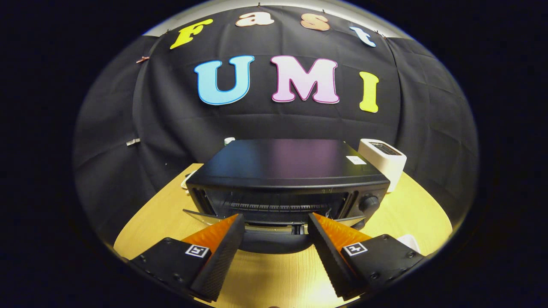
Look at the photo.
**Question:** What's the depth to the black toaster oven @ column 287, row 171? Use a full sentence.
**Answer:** From the viewpoint of this photo, the black toaster oven @ column 287, row 171 is 21.5 centimeters away.

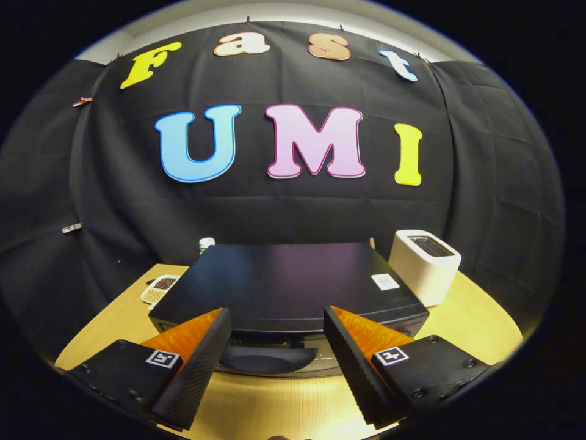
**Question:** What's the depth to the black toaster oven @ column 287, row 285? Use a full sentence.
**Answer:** From the viewpoint of this photo, the black toaster oven @ column 287, row 285 is 24.2 centimeters away.

